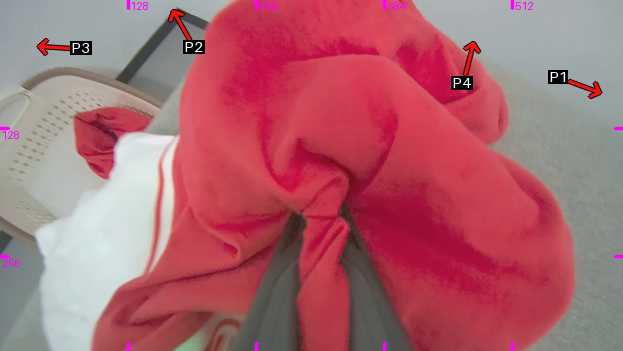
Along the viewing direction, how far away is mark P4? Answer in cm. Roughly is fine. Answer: 33 cm.
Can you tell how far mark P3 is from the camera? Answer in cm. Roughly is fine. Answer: 43 cm.
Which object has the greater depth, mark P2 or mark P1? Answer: Mark P2.
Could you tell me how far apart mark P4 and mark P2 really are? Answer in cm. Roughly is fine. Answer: 66 cm.
